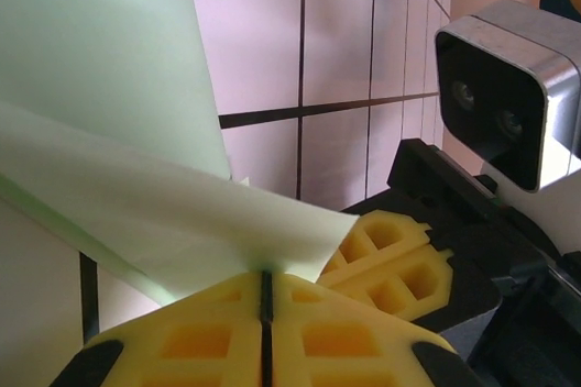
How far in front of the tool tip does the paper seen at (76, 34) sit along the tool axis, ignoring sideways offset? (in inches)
0.4 inches
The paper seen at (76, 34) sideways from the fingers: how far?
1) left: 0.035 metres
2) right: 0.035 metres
1)
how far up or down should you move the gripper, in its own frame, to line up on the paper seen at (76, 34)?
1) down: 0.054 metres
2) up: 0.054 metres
2)
